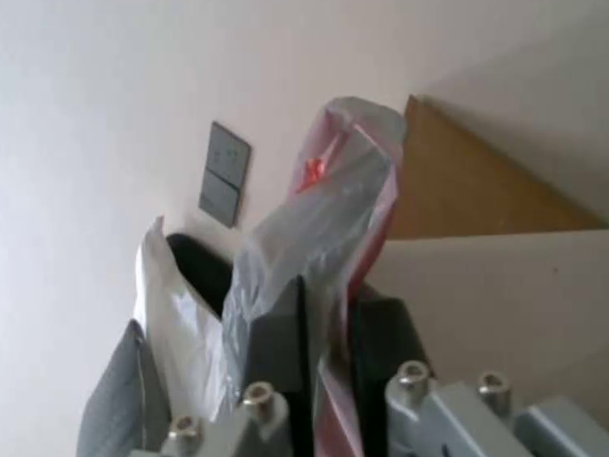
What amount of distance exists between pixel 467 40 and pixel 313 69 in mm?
246

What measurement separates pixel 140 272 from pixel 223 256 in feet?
0.62

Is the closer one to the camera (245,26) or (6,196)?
(245,26)

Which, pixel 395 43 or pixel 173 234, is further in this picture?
pixel 173 234

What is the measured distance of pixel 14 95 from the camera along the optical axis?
0.97 meters

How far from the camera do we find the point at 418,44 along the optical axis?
609mm

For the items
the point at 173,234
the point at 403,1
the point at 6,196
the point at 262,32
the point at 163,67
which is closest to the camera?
the point at 403,1

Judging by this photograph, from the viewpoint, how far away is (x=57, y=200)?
1.08m

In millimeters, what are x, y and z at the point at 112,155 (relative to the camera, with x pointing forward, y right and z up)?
(939, -461, 130)

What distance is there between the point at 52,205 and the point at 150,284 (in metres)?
0.45

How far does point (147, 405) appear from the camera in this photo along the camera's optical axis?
30.55 inches

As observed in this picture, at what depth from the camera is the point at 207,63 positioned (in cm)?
75.3

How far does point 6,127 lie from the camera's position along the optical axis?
3.369ft

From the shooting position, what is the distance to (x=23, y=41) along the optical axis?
2.907ft

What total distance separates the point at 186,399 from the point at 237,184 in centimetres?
35.7

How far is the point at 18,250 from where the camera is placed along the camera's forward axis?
1.26 metres

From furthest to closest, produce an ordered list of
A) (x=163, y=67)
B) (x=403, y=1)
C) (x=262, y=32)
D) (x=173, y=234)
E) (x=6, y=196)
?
(x=6, y=196), (x=173, y=234), (x=163, y=67), (x=262, y=32), (x=403, y=1)

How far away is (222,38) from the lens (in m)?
0.72

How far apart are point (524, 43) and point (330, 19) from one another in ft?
0.94

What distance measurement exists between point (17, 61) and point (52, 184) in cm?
24.9

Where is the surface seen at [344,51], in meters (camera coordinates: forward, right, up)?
(0.653, 0.066, 0.217)

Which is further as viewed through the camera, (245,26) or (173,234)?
(173,234)

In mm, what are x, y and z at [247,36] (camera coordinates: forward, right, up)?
(702, -101, 253)
